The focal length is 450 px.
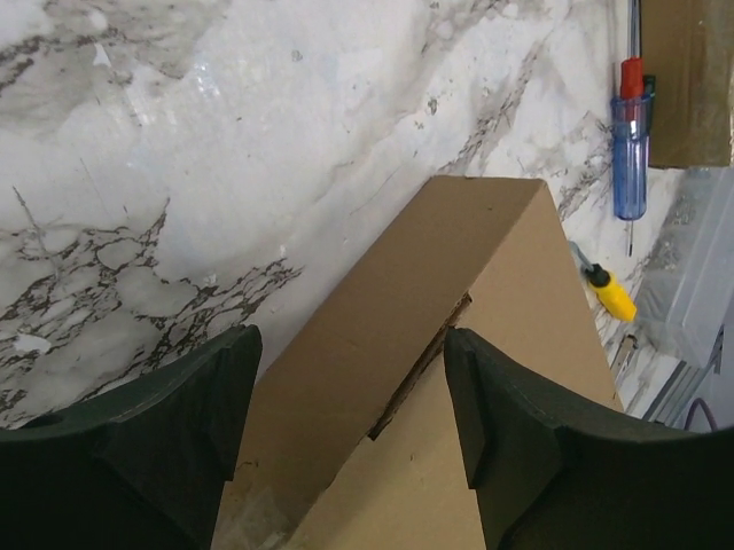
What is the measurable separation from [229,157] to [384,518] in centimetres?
13.7

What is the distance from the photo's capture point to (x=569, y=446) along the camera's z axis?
0.062 m

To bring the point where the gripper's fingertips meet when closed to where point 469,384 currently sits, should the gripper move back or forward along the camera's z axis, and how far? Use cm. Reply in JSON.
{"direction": "back", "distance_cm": 2.9}

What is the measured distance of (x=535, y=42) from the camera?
256 millimetres

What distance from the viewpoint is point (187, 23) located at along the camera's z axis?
14.1 cm

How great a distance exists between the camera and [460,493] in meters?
0.182

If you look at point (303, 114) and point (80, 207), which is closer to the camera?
point (80, 207)

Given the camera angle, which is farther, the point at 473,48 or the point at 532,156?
the point at 532,156

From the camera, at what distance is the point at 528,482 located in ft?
0.253

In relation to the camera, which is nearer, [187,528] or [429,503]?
[187,528]

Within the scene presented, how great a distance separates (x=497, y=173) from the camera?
0.256m

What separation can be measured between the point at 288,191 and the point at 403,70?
7.9 centimetres

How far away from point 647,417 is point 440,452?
485mm

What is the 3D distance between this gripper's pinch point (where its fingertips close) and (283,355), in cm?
4.6

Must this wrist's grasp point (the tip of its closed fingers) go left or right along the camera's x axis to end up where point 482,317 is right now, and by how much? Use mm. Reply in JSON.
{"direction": "right", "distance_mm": 48}

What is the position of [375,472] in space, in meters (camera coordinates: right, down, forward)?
(0.002, 0.063, 0.146)

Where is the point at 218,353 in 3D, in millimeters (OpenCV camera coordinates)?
(-39, 19, 114)

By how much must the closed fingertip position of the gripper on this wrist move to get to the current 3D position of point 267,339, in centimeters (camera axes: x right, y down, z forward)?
(-3.5, 0.5, 3.3)

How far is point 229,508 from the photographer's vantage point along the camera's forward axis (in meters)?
0.146

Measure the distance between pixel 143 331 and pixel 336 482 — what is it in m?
0.081

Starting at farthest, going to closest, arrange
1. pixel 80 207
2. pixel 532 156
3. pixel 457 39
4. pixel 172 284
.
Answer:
pixel 532 156
pixel 457 39
pixel 172 284
pixel 80 207

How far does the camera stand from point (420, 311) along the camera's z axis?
6.39 inches

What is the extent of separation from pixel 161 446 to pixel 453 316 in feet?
0.339

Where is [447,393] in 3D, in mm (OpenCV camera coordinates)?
(28, 41, 163)

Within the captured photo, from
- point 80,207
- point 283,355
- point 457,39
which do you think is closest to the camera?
point 80,207

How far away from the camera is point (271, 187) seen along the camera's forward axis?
17.0cm

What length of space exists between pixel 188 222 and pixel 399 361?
86 mm
